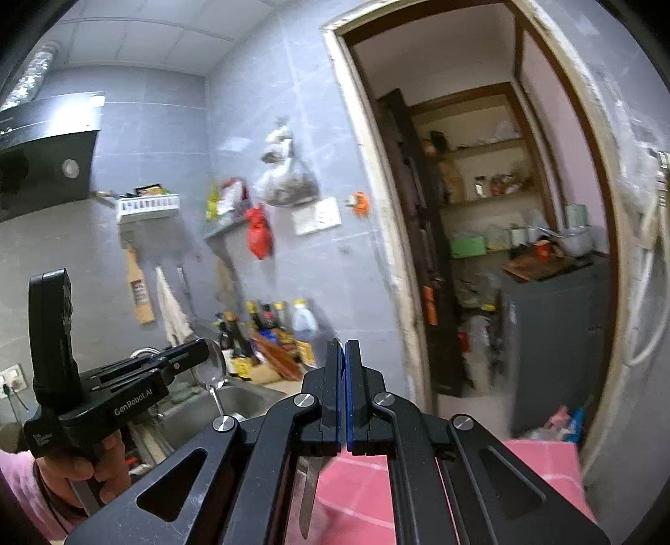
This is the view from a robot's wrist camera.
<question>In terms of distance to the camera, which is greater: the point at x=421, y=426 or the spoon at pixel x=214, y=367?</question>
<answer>the spoon at pixel x=214, y=367</answer>
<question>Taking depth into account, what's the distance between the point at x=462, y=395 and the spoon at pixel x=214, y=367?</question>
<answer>174.3 cm</answer>
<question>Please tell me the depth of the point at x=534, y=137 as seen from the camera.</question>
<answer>113.9 cm</answer>
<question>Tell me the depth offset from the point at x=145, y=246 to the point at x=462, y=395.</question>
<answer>69.0 cm</answer>
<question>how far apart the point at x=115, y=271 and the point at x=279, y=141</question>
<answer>74.8 cm</answer>
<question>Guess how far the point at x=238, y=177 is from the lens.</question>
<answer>97.4 cm</answer>
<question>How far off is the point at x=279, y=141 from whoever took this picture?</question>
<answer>73.8 cm</answer>
